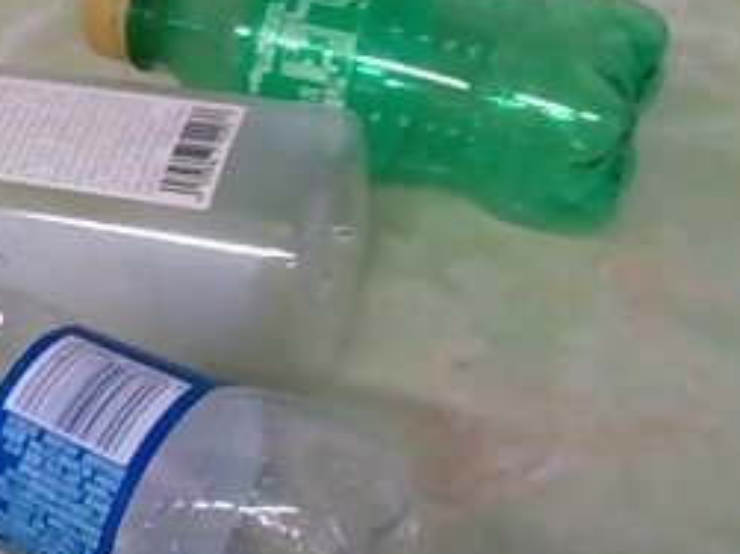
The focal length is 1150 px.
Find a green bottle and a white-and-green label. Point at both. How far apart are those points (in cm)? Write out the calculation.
Green bottle: at (499, 95), depth ≈ 27.9 cm
White-and-green label: at (311, 16), depth ≈ 29.0 cm
Gap across the image ≈ 5.0 cm
Depth gap = 29.0 - 27.9 = 1.1 cm
Total distance = √(gap across the image² + depth gap²) = √(5.0² + 1.1²) = 5.1 cm
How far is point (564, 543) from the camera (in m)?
0.27
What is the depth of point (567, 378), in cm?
29.2
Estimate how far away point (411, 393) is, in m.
0.30
